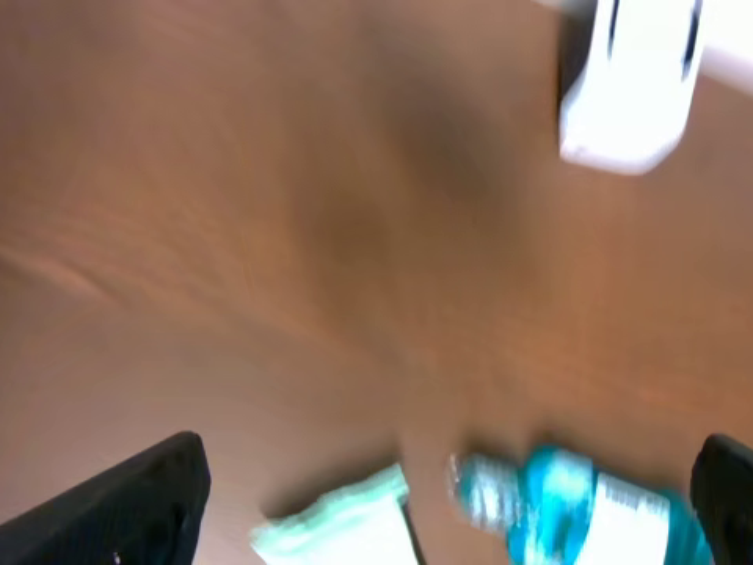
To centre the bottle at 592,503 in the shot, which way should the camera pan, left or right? right
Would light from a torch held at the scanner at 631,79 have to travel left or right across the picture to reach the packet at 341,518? left
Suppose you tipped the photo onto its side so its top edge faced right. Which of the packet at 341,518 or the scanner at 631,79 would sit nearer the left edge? the packet
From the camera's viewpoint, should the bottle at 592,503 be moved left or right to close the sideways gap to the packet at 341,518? left
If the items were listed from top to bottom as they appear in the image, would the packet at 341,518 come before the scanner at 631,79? no
